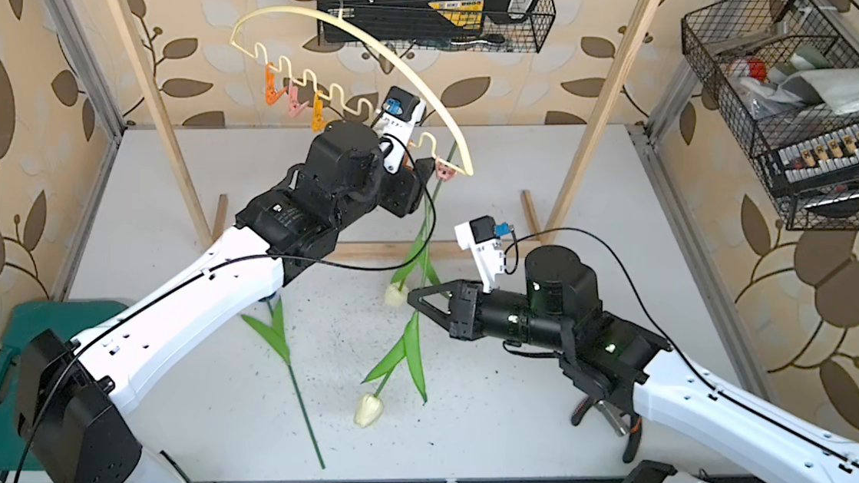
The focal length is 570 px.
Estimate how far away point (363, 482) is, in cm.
80.8
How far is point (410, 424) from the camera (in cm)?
84.7
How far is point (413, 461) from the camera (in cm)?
81.5
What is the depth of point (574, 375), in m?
0.58
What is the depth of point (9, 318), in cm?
90.0
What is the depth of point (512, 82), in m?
1.17
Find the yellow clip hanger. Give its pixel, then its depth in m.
(277, 72), 0.796 m
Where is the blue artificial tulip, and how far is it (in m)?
(274, 330), 0.925 m
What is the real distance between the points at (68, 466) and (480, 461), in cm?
58.8
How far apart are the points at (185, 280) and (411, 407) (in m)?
0.51
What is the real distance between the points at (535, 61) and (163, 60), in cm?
74.5
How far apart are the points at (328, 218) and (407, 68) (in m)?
0.20
